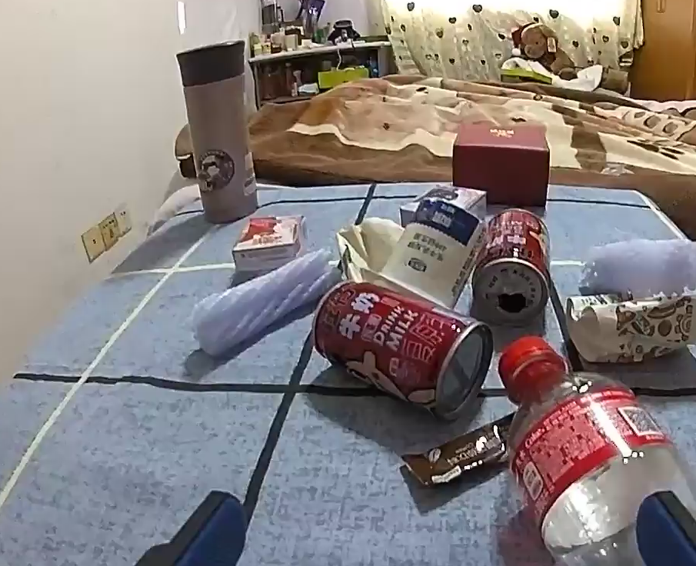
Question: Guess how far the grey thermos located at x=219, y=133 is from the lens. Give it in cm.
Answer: about 47.6 cm

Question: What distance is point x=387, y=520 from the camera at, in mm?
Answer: about 178 mm

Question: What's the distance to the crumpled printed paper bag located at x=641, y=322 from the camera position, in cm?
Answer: about 22.2 cm

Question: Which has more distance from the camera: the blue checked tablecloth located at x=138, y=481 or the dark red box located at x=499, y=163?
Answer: the dark red box

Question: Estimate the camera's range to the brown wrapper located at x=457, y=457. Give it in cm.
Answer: about 19.4 cm

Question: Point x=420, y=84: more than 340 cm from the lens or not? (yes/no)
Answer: no

